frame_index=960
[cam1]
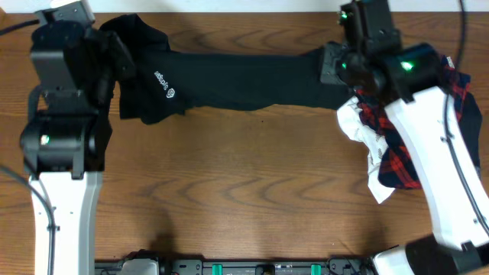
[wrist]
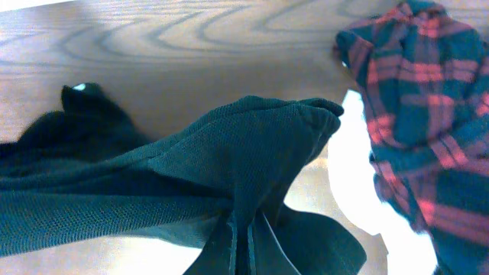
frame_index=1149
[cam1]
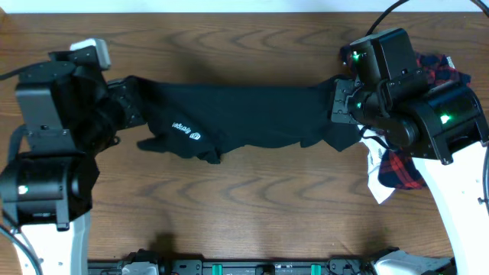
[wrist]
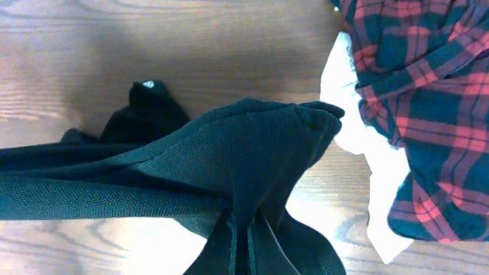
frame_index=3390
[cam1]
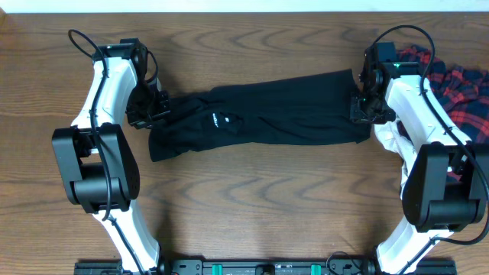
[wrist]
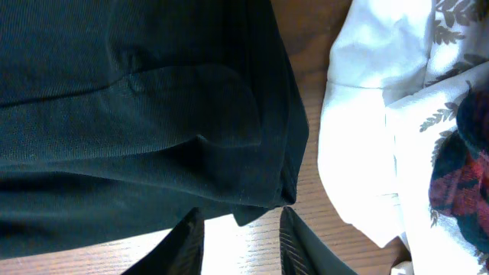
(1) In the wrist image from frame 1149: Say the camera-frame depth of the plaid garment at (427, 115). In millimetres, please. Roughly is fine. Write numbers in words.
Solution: Three hundred eighteen millimetres.
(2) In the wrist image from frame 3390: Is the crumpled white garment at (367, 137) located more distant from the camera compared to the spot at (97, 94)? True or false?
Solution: True.
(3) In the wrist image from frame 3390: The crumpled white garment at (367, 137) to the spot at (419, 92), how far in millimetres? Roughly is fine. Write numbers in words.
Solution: Thirty-four millimetres.
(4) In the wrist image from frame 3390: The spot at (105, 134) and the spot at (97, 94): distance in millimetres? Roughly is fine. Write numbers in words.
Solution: Nineteen millimetres.
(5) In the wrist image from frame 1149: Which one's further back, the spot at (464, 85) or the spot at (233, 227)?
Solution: The spot at (464, 85).
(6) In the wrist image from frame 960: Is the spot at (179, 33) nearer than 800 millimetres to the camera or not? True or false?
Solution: True.
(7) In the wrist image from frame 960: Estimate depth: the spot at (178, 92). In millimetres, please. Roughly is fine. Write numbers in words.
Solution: Four hundred twenty-eight millimetres.
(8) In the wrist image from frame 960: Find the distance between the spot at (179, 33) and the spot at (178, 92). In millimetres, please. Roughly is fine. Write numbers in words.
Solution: One hundred nine millimetres.
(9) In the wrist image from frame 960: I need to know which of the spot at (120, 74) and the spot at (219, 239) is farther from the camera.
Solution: The spot at (120, 74).
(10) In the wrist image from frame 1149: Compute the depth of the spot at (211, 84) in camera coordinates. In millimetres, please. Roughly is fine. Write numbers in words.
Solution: Four hundred fifty millimetres.
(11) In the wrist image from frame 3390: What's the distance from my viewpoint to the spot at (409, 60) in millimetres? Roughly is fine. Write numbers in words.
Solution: One hundred twenty-five millimetres.
